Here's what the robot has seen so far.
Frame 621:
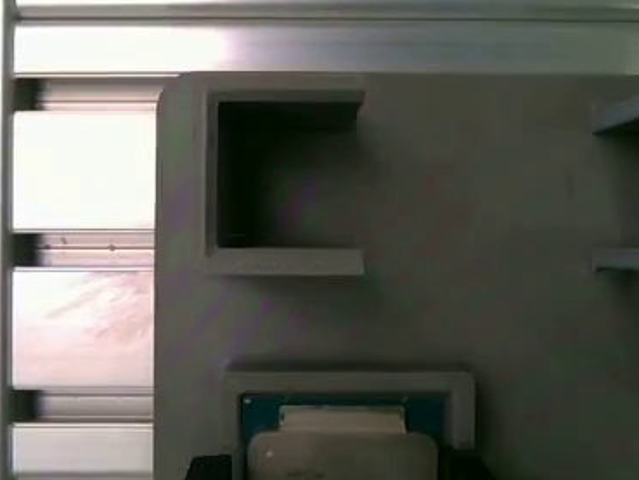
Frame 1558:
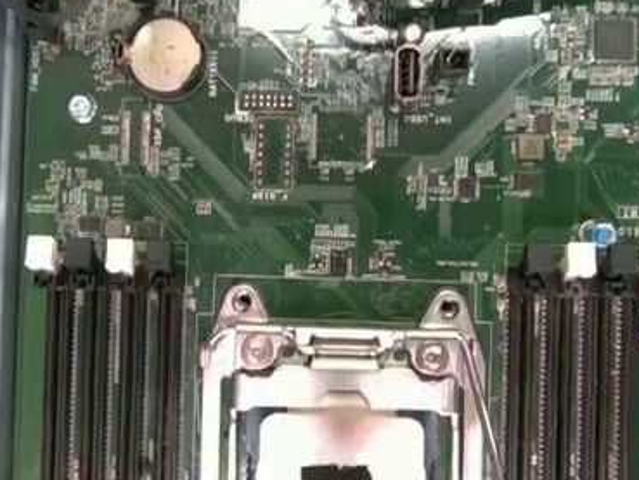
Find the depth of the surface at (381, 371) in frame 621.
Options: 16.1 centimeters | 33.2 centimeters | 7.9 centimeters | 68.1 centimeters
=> 16.1 centimeters
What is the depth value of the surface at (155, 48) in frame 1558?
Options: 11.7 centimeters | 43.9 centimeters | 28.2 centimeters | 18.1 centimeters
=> 18.1 centimeters
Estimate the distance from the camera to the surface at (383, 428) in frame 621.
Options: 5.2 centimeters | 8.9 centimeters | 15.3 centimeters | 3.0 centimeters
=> 15.3 centimeters
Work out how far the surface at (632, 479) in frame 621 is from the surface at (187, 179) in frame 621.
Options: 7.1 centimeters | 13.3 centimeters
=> 13.3 centimeters
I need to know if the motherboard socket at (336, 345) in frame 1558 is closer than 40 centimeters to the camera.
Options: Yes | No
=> Yes
